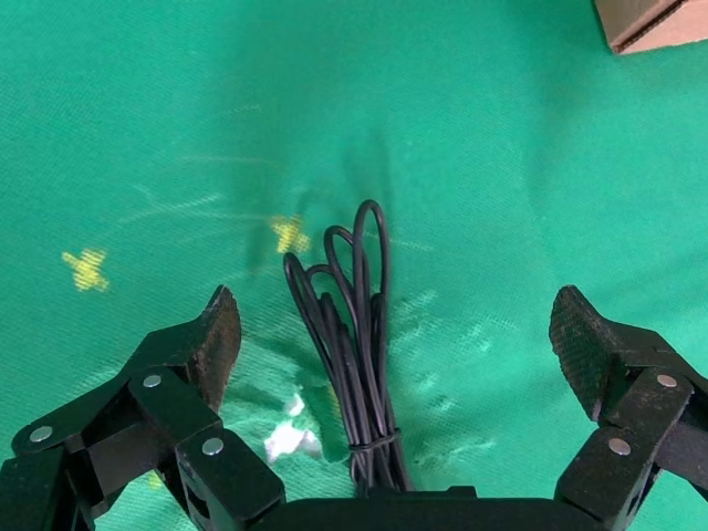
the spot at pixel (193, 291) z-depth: 6 in
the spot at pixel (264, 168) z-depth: 7 in
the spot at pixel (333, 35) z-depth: 7 in
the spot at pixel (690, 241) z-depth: 8 in
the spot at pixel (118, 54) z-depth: 7 in
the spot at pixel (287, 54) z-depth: 7 in
